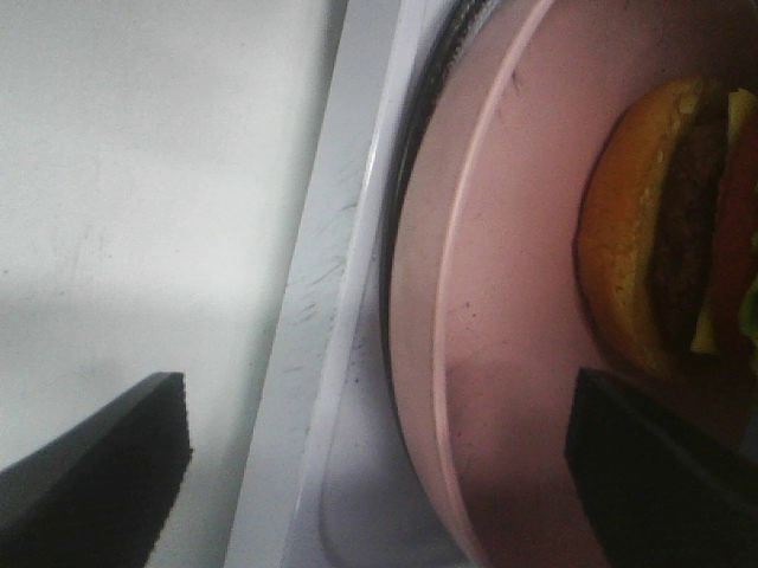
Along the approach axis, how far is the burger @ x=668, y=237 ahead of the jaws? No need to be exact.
approximately 7 cm
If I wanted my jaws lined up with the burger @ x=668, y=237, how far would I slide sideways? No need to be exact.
right by 9 cm
